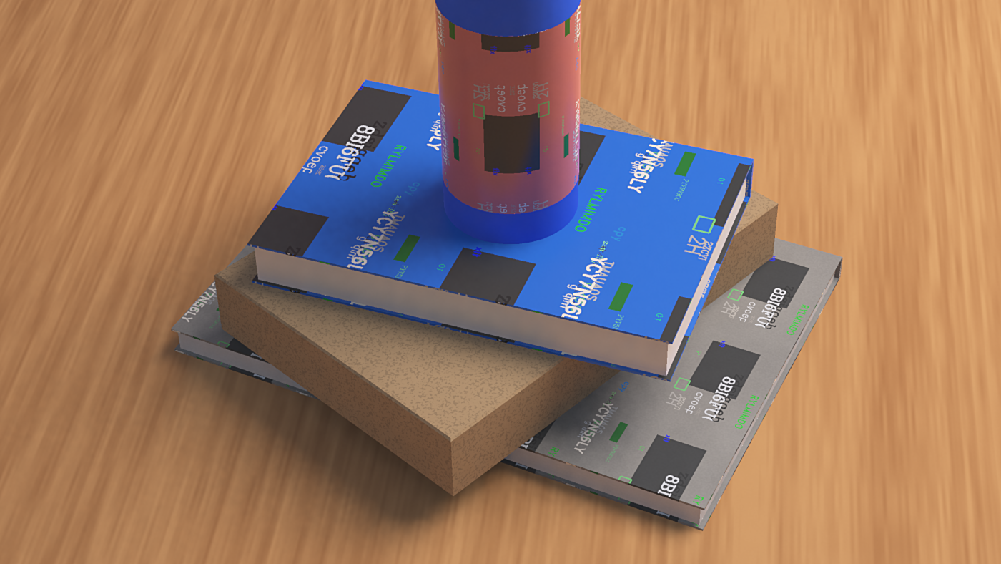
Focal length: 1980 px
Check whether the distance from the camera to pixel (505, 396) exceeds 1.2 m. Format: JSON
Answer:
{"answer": false}
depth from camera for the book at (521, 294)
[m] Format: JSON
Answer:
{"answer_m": 0.740}
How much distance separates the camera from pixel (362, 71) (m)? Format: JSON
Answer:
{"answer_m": 0.961}
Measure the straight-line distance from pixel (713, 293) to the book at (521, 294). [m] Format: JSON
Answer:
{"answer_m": 0.104}
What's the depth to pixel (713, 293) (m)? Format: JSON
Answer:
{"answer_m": 0.807}
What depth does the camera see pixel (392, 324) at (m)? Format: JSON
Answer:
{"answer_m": 0.758}
